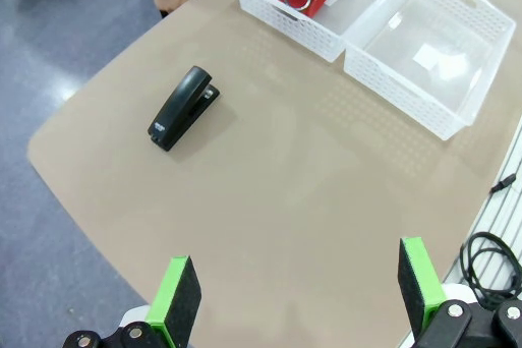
If a hook dragged the stapler horizontally until it reached the nearer side edge of the picture, would it move left or right?
left
Turn this picture through a half turn: is the stapler then on the left or right of it?
right
